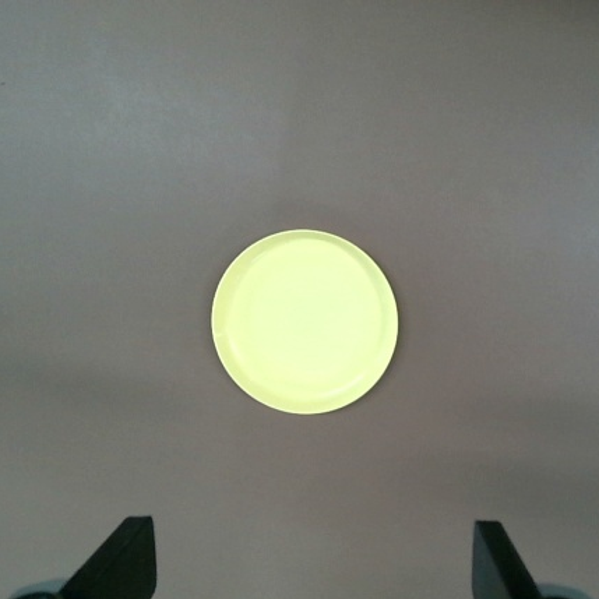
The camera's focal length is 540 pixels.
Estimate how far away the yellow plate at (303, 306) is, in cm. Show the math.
Physical size ≈ 18.6 cm
Edge pixels: (239, 256), (370, 387)
Apparent size = √((370 - 239)² + (387 - 256)²) = 185 px
Depth = focal length × physical size / apparent size = 540 × 18.6 / 185 = 54.3 cm
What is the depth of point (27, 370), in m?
0.573
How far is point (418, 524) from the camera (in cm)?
59.1
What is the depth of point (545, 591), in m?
0.597
